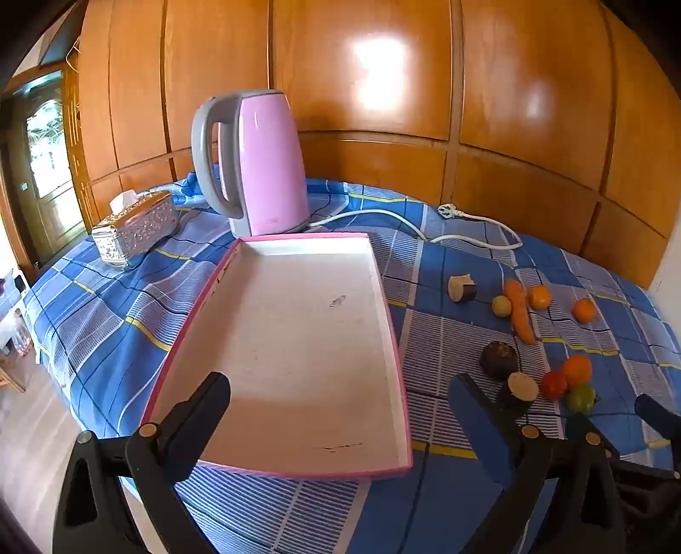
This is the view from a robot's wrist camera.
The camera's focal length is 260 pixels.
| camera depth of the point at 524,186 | 16.1 in |
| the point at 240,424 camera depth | 6.8 in |
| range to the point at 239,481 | 5.5 in |
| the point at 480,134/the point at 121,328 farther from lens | the point at 480,134 |
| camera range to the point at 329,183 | 20.4 in |
